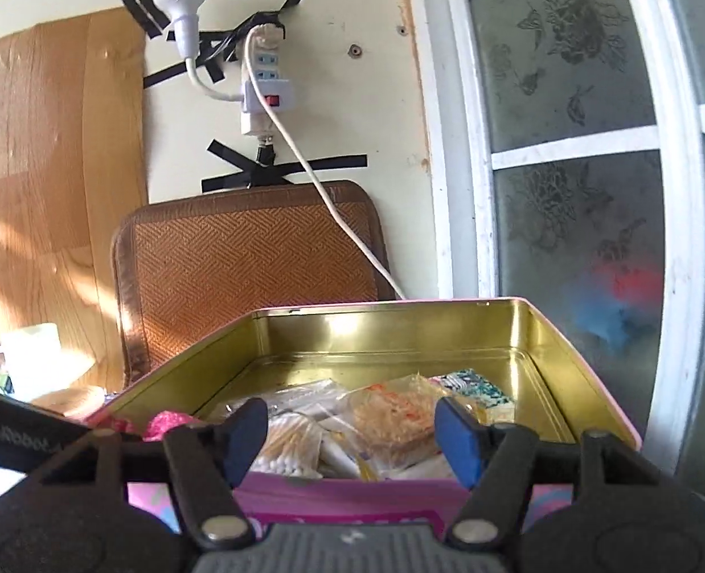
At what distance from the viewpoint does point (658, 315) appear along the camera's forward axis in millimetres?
337

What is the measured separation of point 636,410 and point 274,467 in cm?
37.6

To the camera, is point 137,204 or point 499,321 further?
point 137,204

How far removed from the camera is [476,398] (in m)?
0.29

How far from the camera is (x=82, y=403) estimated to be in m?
0.28

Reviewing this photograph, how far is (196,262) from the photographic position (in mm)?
519

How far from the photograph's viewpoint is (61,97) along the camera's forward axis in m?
0.45

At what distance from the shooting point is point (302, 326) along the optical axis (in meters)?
0.48

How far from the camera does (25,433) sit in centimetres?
8.8

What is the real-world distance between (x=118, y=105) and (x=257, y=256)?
0.30 metres

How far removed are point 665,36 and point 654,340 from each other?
28.5cm

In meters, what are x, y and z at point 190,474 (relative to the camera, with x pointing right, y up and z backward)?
(-0.030, -0.035, -0.070)

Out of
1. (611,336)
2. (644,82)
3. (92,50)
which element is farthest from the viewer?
(92,50)

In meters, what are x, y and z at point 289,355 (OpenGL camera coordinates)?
(-0.074, -0.080, -0.491)

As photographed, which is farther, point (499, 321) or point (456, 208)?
point (456, 208)

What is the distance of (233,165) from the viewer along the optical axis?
551mm

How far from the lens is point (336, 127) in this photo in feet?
1.94

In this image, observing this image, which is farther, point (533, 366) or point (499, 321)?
point (499, 321)

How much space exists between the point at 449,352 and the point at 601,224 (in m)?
0.22

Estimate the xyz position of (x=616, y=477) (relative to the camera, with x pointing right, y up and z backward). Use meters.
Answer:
(0.056, -0.039, -0.070)

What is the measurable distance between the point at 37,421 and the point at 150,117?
1.740 feet

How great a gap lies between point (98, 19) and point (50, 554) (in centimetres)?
68.4

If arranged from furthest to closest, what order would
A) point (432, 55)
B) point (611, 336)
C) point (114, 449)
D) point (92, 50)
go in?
1. point (432, 55)
2. point (92, 50)
3. point (611, 336)
4. point (114, 449)
